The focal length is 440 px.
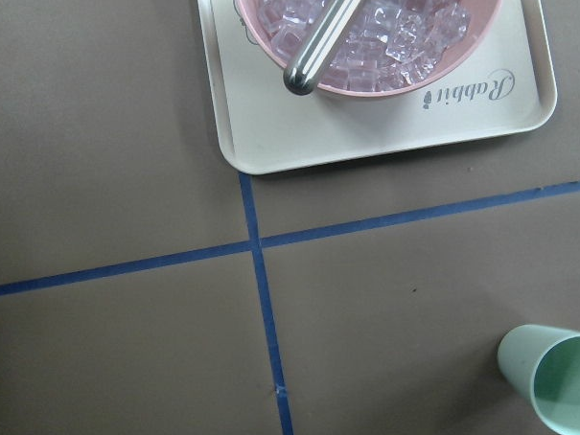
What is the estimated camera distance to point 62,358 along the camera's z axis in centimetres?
41.3

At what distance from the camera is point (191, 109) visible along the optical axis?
16.41 inches

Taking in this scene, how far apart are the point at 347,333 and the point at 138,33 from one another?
1.125 ft

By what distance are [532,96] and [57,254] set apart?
464mm

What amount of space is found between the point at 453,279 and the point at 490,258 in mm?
39

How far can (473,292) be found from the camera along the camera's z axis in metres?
0.41

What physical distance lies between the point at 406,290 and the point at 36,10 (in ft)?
1.44

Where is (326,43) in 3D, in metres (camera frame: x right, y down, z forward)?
(0.024, -0.117, 0.298)

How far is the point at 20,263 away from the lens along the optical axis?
416 millimetres

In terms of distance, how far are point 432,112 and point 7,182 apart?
40.2 cm

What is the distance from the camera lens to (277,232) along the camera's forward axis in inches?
16.24

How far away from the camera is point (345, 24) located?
0.997ft

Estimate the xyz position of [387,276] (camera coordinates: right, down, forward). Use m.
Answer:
(0.090, 0.054, 0.409)

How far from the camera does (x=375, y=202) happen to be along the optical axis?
0.41 metres

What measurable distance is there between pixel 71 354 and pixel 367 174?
1.051 feet

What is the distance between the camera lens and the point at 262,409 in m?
0.41

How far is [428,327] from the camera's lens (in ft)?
1.34

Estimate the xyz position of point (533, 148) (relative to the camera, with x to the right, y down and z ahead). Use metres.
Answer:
(0.225, -0.063, 0.409)
